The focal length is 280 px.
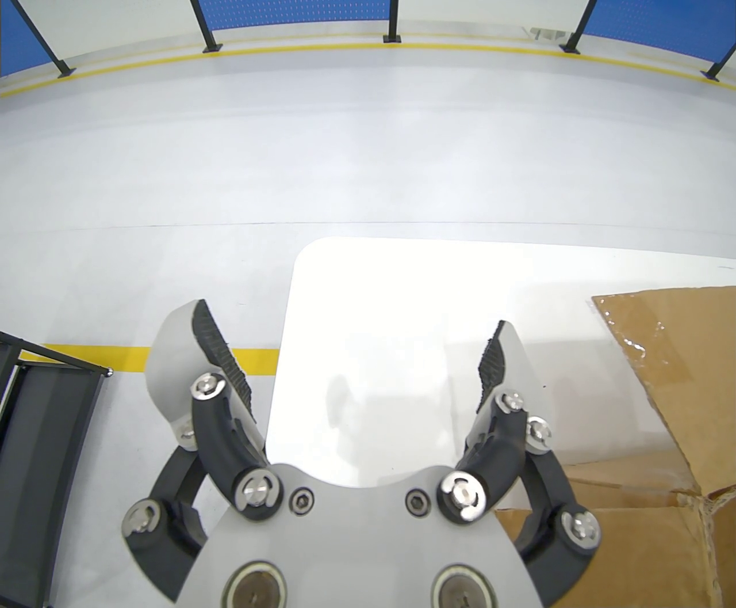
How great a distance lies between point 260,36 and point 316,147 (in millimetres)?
1516

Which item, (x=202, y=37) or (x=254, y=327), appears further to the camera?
(x=202, y=37)

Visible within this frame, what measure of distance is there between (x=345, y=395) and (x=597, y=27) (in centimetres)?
327.5

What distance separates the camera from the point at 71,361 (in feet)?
2.821

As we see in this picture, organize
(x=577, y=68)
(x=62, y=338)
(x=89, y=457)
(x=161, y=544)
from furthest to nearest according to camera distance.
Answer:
1. (x=577, y=68)
2. (x=62, y=338)
3. (x=89, y=457)
4. (x=161, y=544)

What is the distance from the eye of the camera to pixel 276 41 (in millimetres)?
2056

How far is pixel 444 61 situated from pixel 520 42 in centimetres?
79.3

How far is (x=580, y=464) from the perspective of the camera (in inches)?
9.95

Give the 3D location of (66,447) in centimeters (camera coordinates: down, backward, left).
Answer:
(45.4, -82.6, 95.7)

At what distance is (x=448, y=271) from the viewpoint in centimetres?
35.0

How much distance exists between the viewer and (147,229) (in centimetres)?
126.2

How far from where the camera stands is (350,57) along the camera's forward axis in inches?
75.12

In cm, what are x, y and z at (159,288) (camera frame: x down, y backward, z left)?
(-8.6, -112.3, 82.4)

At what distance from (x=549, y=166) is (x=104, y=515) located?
7.746ft

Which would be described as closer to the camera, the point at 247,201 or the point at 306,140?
the point at 247,201

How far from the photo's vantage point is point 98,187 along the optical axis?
4.577 ft

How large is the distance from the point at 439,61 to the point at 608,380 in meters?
2.431

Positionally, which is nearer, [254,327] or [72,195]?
[254,327]

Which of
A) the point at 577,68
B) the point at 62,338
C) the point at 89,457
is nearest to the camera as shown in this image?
the point at 89,457

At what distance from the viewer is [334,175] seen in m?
1.387

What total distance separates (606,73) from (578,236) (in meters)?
1.801

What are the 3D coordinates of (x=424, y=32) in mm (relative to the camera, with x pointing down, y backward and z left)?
(-2172, -2034, -524)

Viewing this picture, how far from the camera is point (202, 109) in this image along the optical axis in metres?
1.667
